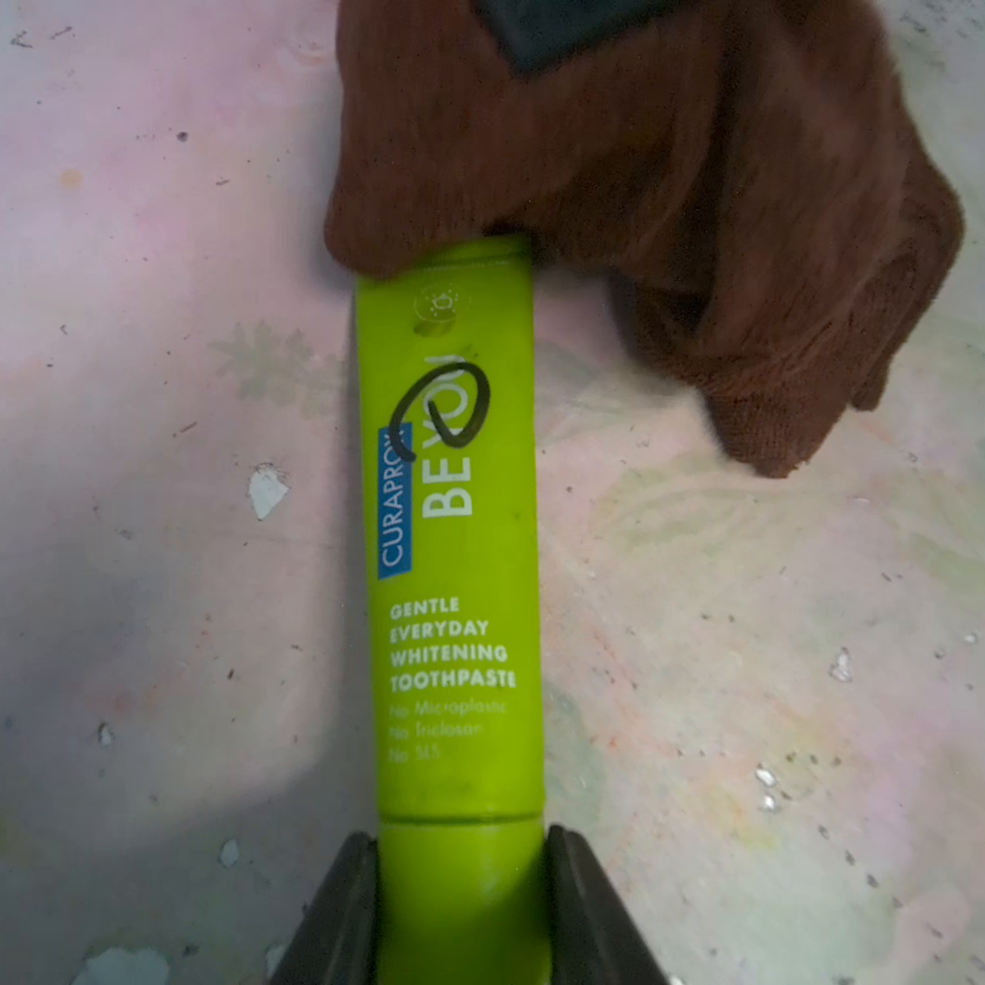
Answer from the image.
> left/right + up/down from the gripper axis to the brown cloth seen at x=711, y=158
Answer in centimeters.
Shift 3.9 cm to the right and 9.6 cm up.
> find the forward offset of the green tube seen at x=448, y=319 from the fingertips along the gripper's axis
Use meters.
That'd be 0.051 m.
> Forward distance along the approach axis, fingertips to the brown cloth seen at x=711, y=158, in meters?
Still 0.039 m.
